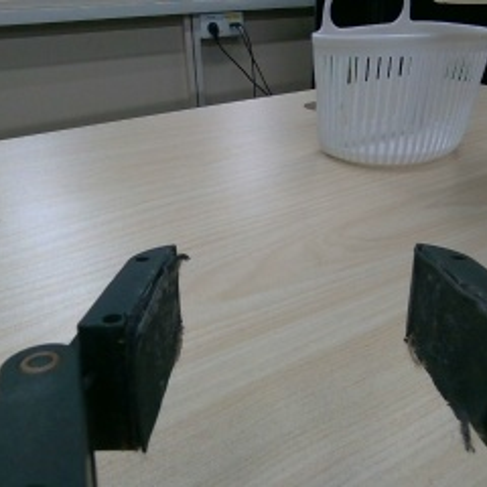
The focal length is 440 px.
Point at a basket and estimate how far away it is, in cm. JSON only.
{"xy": [402, 96], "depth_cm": 31.7}
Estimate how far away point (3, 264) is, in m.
0.241
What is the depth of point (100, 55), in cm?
149.2
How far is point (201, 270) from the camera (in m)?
0.233
